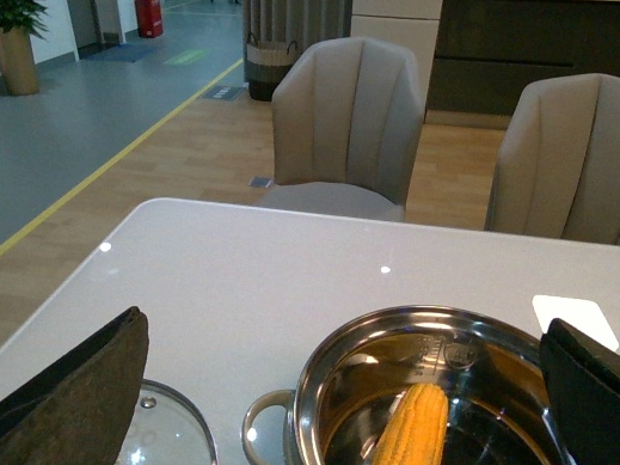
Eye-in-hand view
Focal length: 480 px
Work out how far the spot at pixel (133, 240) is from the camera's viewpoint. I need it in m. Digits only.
0.774
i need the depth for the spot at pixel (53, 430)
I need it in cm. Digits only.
6.7
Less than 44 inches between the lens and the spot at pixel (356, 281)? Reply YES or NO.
YES
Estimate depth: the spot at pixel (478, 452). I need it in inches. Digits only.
15.9
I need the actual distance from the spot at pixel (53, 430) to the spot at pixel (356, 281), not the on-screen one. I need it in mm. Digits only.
645
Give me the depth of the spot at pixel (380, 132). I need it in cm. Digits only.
148.8
